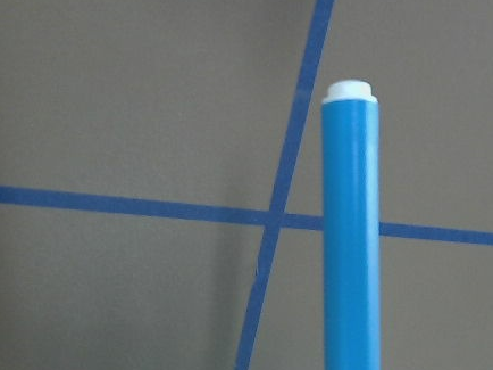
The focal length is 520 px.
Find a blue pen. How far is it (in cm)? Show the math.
Pixel: (349, 111)
Opposite edges: (325, 273), (379, 273)
Apparent size = 379 - 325 = 54 px
Actual size ≈ 1.3 cm
Distance = focal length × actual size / apparent size = 520 × 1.3 / 54 = 12.5 cm
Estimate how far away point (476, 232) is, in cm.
37.3
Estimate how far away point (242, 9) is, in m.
0.27
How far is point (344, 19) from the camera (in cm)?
28.4
